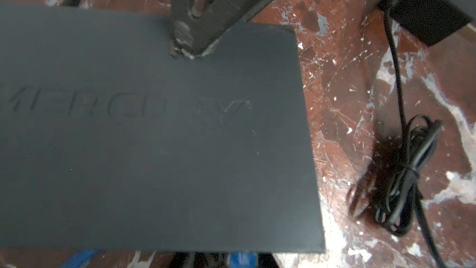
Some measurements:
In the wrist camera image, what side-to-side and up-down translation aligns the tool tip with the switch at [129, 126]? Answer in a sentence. Move 4.0 centimeters left and 5.3 centimeters up to align with the switch at [129, 126].
